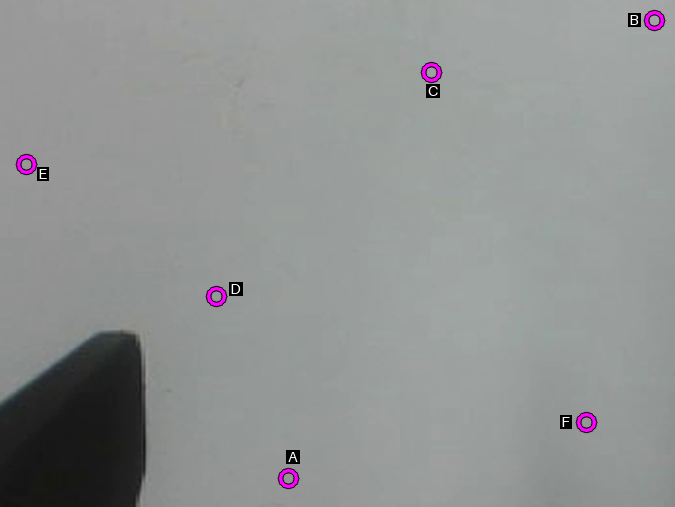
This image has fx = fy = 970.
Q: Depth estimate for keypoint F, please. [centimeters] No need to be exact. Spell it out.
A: thirty-four centimetres
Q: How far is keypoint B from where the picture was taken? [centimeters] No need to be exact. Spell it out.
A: thirty-nine centimetres
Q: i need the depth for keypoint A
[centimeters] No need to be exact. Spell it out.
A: thirty-four centimetres
